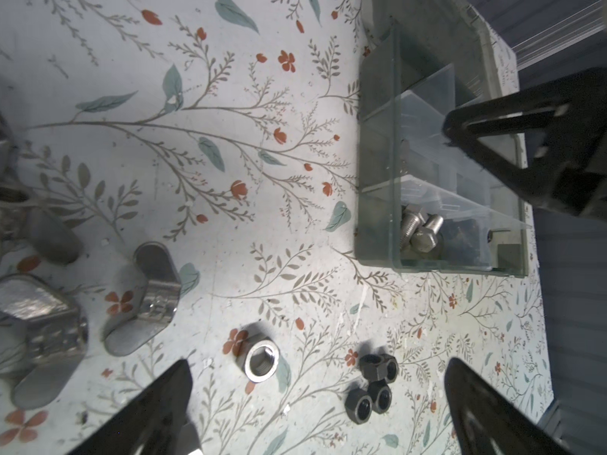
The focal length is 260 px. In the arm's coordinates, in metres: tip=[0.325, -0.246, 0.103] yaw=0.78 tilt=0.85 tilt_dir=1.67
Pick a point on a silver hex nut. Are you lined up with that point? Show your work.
Silver hex nut: pixel (262, 356)
Going straight down, the gripper lands at: (234, 331)
Gap right in the picture ≈ 0.018 m
Gap up in the picture ≈ -0.016 m
Picture right, in the arm's axes = (cos(yaw), sin(yaw)) = (cos(0.78), sin(0.78)) = (0.711, 0.703)
Picture up, in the arm's axes = (-sin(yaw), cos(yaw)) = (-0.703, 0.711)
Move = gap right × picture right + gap up × picture up = 0.018 × (0.711, 0.703) + (-0.016) × (-0.703, 0.711) = (0.024, 0.001) m
New position = tip + move = (0.325, -0.246) + (0.024, 0.001) = (0.349, -0.245) m
Distance to move = √(0.024² + 0.001²) = 0.024 m
Lined up (within 0.02 m)? 0.024 ≥ 0.02, so no
